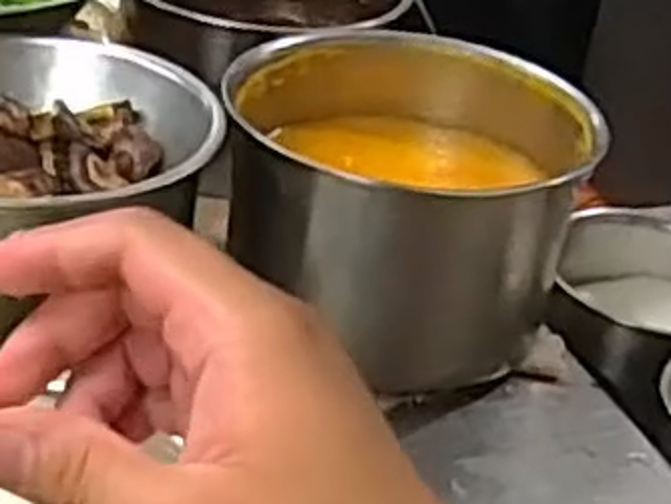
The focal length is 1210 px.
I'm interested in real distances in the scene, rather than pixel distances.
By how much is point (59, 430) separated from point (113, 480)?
20 mm

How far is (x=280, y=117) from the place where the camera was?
605mm

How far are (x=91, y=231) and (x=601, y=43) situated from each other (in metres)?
1.514

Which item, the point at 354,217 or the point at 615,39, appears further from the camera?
the point at 615,39

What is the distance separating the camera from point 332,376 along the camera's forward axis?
0.309 meters

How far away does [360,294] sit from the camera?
550 millimetres

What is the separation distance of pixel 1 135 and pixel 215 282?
0.838 ft

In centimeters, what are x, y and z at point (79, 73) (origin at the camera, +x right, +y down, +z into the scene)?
(-11.7, -8.2, 54.8)

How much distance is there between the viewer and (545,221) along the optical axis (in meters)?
0.554

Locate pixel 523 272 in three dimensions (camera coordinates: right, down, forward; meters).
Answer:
(0.085, 0.009, 0.562)

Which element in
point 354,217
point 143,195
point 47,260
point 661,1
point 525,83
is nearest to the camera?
point 47,260

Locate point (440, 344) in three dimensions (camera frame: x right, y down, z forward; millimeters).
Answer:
(49, 43, 568)

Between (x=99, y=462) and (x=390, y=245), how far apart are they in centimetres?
26.7

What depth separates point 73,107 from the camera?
553 millimetres

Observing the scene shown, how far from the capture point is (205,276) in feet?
1.032

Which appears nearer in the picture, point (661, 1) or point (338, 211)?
point (338, 211)

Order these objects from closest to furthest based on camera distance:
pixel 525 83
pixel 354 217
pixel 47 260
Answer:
pixel 47 260 → pixel 354 217 → pixel 525 83

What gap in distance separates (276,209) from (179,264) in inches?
8.74

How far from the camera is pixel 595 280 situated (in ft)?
2.337

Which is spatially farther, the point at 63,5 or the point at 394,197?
the point at 63,5

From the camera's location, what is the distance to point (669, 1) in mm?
1609

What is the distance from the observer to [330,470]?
0.972 feet

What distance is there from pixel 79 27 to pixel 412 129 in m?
0.193
